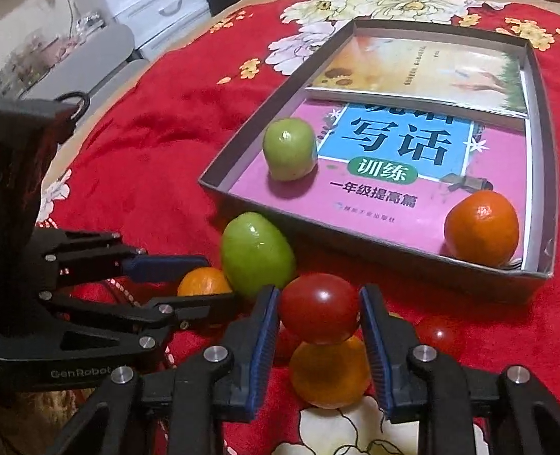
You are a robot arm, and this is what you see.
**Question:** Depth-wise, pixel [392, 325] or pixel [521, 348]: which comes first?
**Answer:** pixel [392, 325]

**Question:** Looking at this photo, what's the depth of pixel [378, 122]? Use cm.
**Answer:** 23.9 centimeters

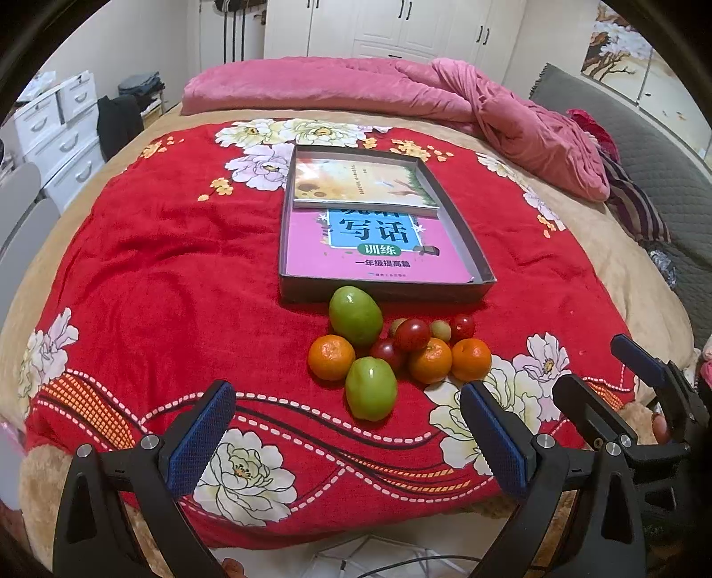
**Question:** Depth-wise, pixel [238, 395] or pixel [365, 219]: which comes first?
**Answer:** pixel [238, 395]

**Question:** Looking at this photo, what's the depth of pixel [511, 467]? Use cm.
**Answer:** 6.2 centimeters

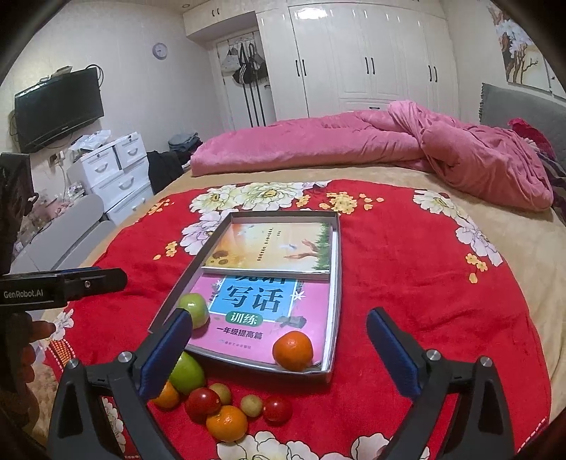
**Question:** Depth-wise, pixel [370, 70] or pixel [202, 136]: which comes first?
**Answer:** pixel [370, 70]

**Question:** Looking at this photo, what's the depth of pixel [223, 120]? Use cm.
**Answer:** 294.3 centimeters

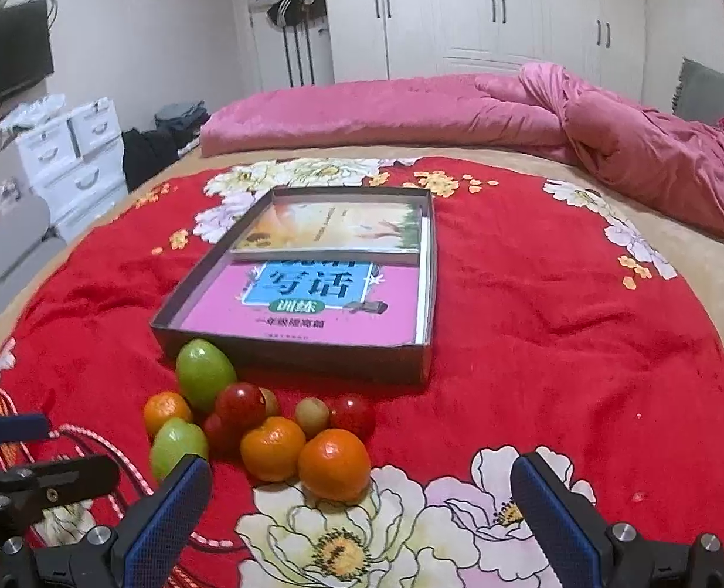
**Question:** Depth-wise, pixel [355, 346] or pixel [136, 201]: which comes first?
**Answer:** pixel [355, 346]

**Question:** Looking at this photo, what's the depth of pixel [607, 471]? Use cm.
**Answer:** 16.5 centimeters

